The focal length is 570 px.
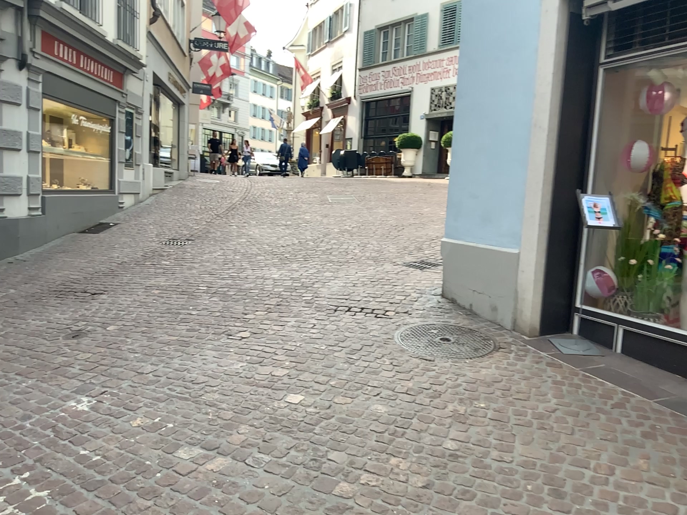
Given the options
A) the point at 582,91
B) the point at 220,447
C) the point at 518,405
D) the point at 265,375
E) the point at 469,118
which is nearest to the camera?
the point at 220,447

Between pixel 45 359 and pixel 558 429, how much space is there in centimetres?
325

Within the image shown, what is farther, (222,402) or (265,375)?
(265,375)

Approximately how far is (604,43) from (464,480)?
330cm

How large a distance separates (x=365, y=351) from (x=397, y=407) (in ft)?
2.81

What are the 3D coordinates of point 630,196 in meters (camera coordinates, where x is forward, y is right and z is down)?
(4.48, 2.31, -0.49)

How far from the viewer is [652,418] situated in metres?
2.98

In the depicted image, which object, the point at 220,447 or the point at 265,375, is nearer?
the point at 220,447

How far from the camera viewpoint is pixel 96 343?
416cm

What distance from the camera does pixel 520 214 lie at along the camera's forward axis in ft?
14.5

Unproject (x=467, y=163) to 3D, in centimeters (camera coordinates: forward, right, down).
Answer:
(482, 110, -80)

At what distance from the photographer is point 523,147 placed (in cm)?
441

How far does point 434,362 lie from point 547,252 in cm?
136

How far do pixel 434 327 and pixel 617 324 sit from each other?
130 cm

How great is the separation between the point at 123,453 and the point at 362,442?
111cm

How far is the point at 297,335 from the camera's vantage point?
13.8ft

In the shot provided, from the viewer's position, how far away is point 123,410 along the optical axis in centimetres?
306

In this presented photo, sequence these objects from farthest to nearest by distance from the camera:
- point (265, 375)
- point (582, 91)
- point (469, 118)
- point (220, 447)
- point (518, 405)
1. point (469, 118)
2. point (582, 91)
3. point (265, 375)
4. point (518, 405)
5. point (220, 447)

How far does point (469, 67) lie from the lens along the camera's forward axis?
4.82 meters

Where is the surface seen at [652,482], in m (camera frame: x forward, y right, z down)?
(2.39, 1.32, 0.95)

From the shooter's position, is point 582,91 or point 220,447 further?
point 582,91

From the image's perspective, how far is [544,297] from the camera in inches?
173

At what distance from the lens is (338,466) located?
2.48 metres
